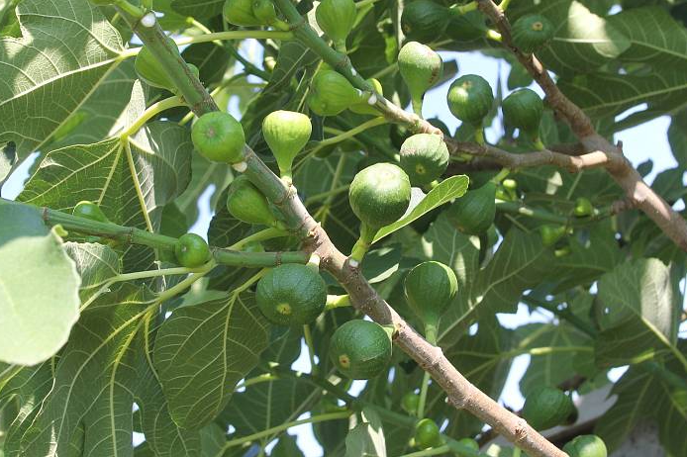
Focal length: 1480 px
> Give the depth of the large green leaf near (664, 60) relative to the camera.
~38.9 in
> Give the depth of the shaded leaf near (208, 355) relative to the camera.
~31.1 in
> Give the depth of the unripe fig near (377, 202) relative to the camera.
~28.0 in
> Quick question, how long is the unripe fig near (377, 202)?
~2.0 in
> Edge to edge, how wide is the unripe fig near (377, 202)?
~1.1 in
